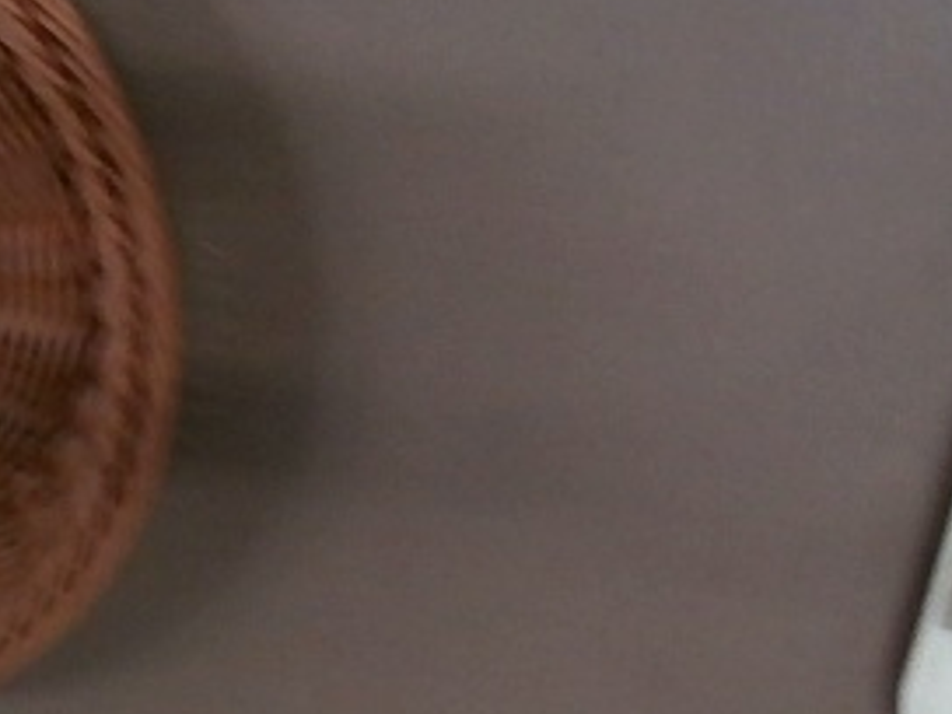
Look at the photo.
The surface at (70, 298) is 0.017 metres above the work surface.
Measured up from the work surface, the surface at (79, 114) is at 0.061 metres.
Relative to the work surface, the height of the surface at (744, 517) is 0.000 metres.
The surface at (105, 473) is 0.057 metres above the work surface.
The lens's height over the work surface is 0.416 metres.
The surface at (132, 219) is 0.059 metres above the work surface.
